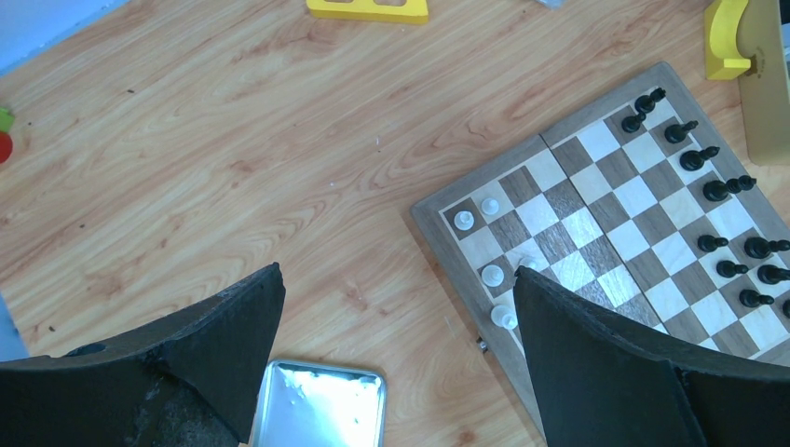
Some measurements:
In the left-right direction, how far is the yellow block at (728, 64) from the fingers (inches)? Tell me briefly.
Around 12.2 inches to the right.
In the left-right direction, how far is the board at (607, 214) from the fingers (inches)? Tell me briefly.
Around 7.5 inches to the right.
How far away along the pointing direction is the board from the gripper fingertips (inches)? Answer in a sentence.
That'd be 6.4 inches.
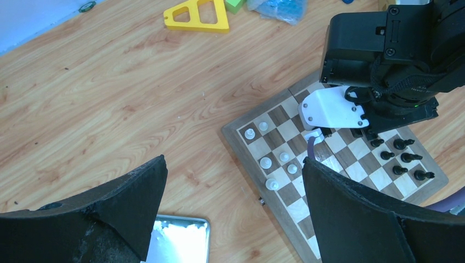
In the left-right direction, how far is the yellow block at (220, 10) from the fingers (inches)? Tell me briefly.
Around 1.3 inches to the left.
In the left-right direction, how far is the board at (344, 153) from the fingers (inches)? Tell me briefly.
Around 7.4 inches to the right.
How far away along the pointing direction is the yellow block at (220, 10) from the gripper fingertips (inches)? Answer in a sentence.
That'd be 16.1 inches.
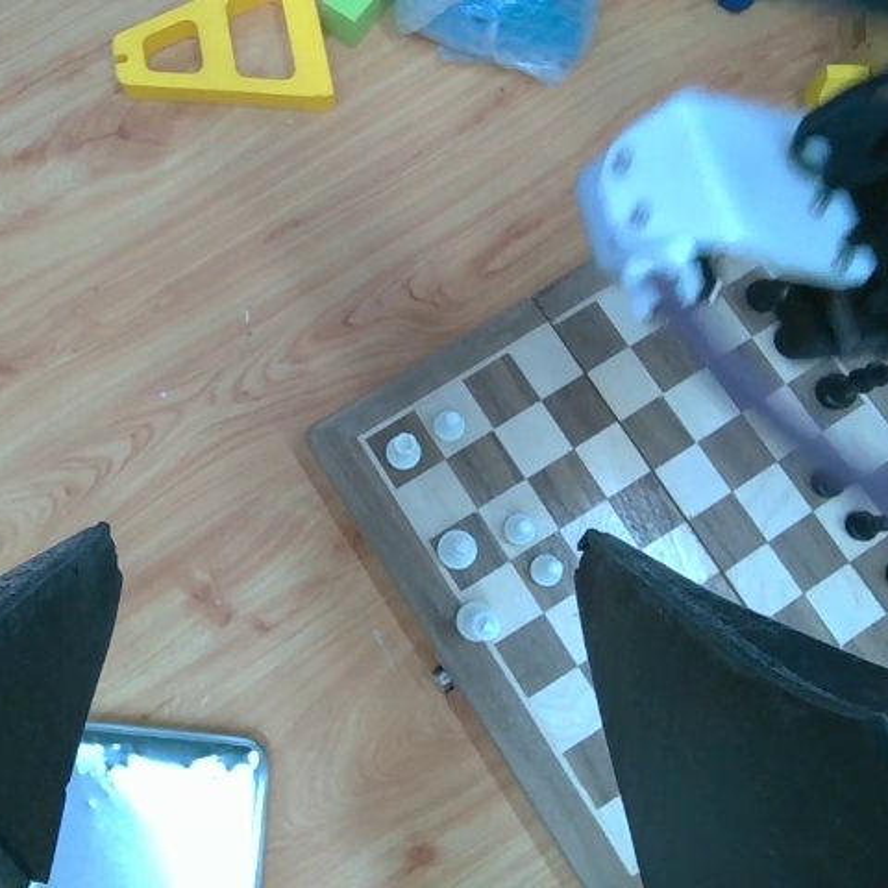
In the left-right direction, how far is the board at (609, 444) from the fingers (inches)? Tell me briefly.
Around 5.3 inches to the right.
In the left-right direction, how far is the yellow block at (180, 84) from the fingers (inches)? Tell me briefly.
Around 4.0 inches to the left.
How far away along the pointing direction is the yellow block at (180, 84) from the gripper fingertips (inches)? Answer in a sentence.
That'd be 15.1 inches.
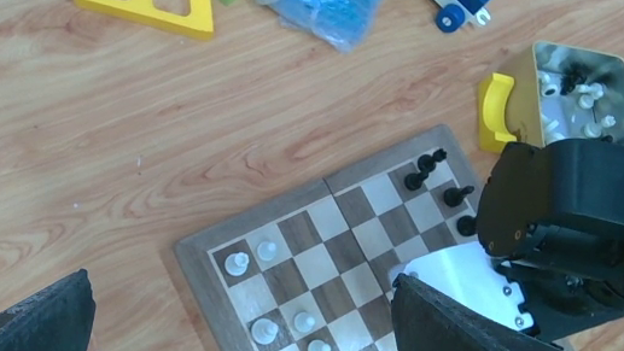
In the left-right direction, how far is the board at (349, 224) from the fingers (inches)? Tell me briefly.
Around 3.5 inches to the right.
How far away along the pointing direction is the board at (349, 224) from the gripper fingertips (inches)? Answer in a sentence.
That'd be 7.9 inches.
